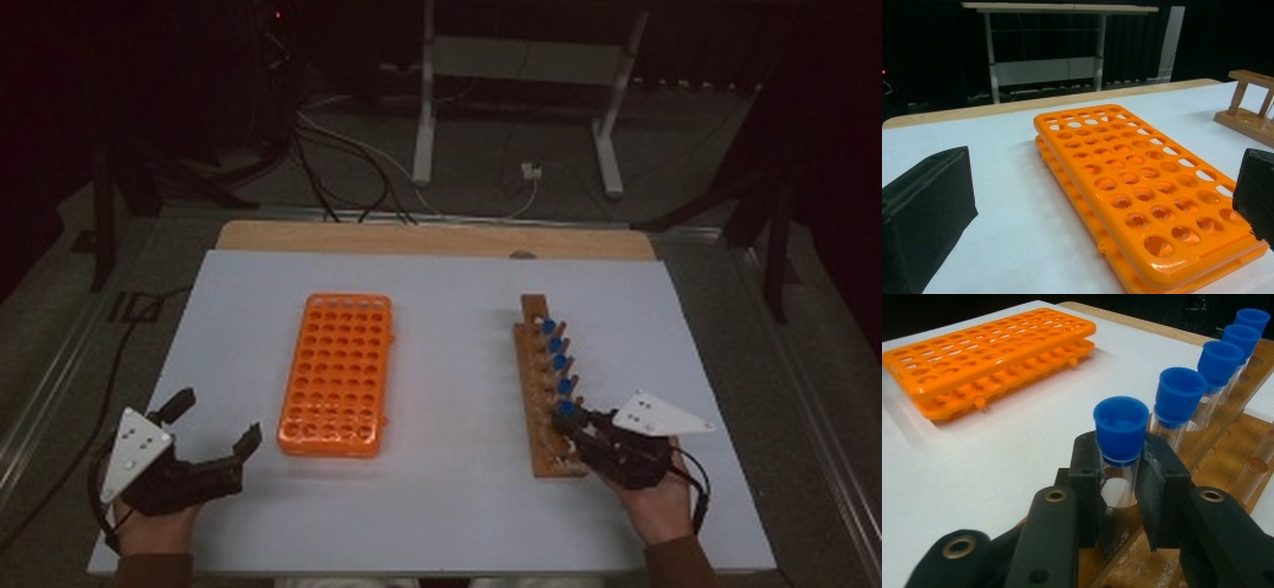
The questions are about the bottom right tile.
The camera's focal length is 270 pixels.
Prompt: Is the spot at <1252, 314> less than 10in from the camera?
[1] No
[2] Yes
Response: [2]

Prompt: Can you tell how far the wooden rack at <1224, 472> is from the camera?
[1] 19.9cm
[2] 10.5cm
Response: [1]

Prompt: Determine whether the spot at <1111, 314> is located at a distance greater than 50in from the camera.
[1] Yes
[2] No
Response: [2]

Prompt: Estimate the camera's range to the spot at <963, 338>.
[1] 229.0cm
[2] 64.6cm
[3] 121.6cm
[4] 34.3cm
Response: [4]

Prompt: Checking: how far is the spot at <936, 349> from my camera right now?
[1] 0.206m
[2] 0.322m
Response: [2]

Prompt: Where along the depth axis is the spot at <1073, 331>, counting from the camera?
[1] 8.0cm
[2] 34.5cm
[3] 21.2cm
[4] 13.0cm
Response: [2]

